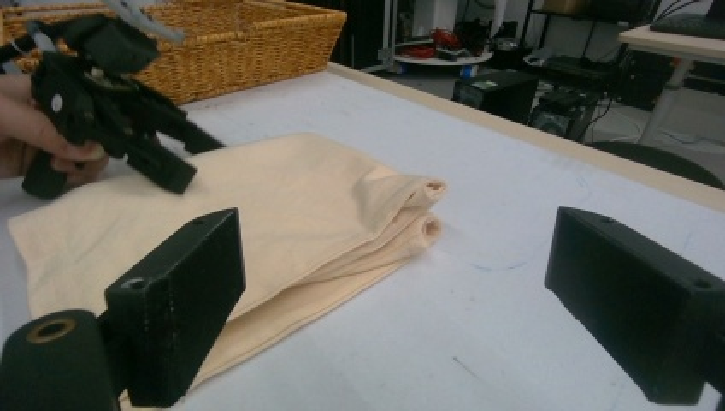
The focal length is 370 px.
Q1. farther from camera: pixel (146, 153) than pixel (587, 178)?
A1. No.

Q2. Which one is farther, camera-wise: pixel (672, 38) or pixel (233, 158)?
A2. Pixel (672, 38).

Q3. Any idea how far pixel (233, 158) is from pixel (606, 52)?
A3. Around 3.084 m.

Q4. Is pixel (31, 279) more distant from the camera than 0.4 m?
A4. No.

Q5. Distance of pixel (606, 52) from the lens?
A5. Around 2.575 m.

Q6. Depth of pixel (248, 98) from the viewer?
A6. Around 0.490 m.

